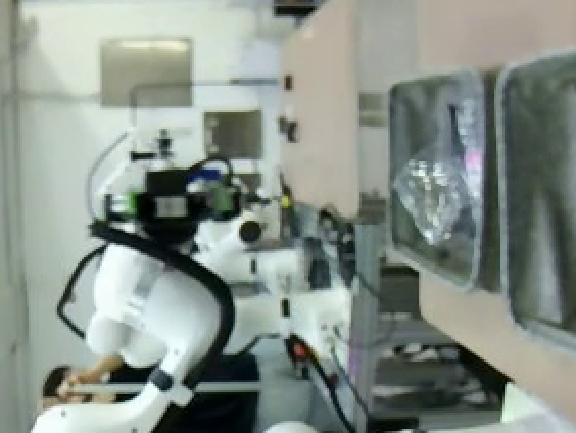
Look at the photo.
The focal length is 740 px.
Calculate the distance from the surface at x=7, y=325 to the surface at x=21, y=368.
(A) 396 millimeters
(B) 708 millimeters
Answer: (A)
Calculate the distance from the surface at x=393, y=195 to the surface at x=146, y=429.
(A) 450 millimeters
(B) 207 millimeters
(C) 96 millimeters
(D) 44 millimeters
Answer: (A)
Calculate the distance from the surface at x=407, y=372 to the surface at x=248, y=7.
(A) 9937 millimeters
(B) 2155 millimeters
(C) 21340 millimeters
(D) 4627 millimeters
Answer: (D)
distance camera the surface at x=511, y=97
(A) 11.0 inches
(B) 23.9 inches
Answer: (B)
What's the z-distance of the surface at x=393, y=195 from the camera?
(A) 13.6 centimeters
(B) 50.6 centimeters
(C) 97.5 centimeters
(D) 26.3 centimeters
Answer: (C)
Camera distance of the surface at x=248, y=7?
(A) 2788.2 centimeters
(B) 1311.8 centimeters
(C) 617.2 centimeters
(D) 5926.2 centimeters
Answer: (C)
